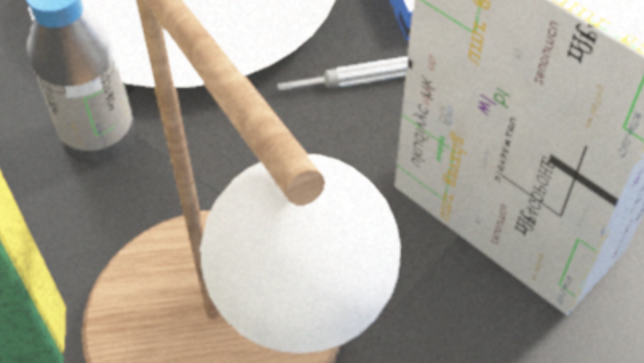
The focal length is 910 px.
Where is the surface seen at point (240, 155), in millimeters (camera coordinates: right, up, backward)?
(-55, 17, -625)

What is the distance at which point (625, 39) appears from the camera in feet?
1.287

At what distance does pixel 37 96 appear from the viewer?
0.659 metres

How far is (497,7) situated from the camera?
43.4cm

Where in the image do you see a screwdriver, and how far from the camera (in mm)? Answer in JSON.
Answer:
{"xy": [355, 74], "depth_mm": 654}

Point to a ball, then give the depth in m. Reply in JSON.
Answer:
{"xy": [301, 259], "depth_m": 0.234}

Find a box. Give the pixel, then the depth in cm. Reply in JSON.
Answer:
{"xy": [552, 88], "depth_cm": 44.0}

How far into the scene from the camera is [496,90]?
0.472 metres

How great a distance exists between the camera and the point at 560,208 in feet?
1.613

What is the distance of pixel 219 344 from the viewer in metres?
0.525

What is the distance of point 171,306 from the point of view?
1.773 ft

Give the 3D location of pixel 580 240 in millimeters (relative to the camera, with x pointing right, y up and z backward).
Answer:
(142, -32, -495)

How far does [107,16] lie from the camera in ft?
2.300
